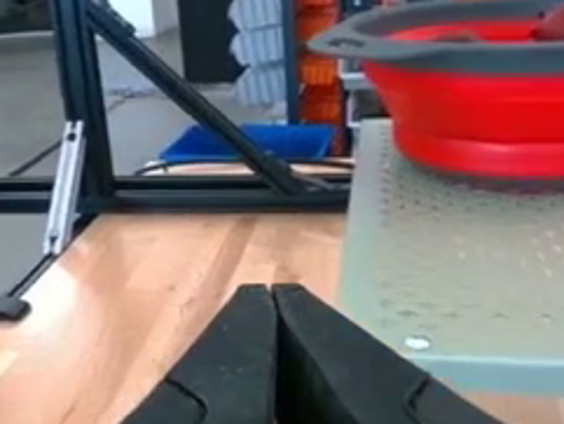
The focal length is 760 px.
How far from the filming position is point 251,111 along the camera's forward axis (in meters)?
3.136

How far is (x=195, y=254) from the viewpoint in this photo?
2.362 ft

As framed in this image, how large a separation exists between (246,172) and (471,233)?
0.556 m

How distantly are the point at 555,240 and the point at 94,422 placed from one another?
303 millimetres

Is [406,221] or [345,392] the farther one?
[406,221]

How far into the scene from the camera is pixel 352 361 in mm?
80

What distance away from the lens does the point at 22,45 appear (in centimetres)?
529.5

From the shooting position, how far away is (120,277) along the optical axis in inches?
26.73

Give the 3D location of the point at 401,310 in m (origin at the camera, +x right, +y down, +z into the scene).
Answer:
(0.043, 0.036, 0.289)

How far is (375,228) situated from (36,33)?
536.0 centimetres

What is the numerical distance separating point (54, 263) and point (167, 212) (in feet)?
0.507

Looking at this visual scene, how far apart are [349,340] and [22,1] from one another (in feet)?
18.299

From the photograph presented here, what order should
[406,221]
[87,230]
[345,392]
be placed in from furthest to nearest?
[87,230] > [406,221] > [345,392]

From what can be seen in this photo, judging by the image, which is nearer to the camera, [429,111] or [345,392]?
[345,392]

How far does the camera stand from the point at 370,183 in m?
0.424

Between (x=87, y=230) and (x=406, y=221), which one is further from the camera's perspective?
(x=87, y=230)

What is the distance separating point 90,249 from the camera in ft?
2.446

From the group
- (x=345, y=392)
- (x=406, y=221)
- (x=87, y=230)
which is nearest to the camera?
(x=345, y=392)

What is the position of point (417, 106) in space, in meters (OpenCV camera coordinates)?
(0.067, -0.053, 0.390)

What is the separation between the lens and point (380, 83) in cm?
40.4

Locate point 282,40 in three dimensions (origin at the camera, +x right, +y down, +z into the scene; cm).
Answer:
(-0.8, -63.8, 282.2)

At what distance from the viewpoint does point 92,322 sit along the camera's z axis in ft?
1.992

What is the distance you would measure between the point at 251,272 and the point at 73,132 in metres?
0.266
